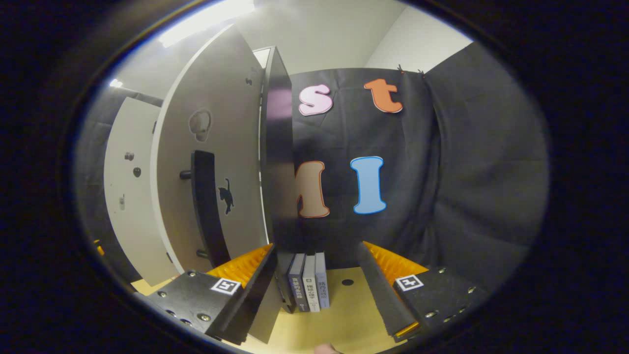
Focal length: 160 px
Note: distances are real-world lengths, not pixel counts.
dist the spot at (351,93) to the spot at (292,228): 32.4 inches
the spot at (332,221)–the spot at (299,113) distance: 26.3 inches
the spot at (332,221) rearward offset from the spot at (268,161): 16.5 inches
the spot at (351,93) camera distance: 29.1 inches
the spot at (427,262) depth estimate: 26.5 inches
depth to the spot at (292,228): 21.2 inches
viewer distance to the spot at (299,113): 30.6 inches
